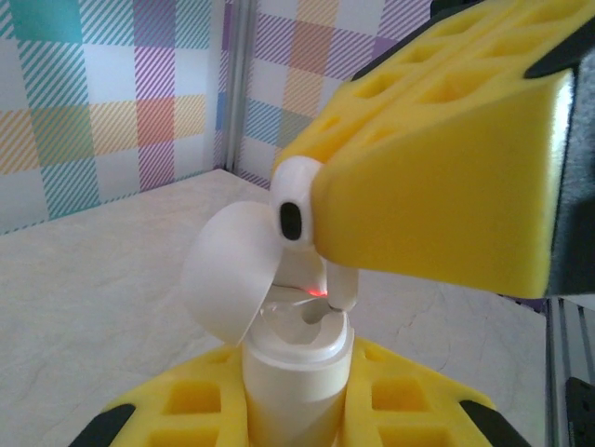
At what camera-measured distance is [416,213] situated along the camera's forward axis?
0.05m

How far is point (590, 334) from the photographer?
0.56m

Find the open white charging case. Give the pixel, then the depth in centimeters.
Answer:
(297,368), 5.8 centimeters

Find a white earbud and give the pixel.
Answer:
(296,200)

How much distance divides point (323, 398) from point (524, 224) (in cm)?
4.1

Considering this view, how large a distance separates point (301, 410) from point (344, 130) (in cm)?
4.8

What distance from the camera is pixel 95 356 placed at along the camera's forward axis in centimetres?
37.7

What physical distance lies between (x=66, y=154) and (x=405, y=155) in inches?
25.81

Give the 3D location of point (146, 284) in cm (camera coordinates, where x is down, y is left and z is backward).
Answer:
(7.9, 19.4, -48.5)

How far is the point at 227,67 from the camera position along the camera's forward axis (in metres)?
0.81

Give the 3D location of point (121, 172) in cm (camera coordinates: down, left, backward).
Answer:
(-9.7, 31.9, -67.7)

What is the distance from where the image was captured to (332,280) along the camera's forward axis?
0.07 meters

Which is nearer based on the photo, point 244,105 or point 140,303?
point 140,303

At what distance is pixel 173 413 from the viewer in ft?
0.21

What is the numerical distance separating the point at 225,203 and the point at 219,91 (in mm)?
278

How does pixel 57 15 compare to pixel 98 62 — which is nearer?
pixel 57 15

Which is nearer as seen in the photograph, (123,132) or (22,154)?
(22,154)

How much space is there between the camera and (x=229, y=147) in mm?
893

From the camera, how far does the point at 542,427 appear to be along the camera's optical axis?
398mm
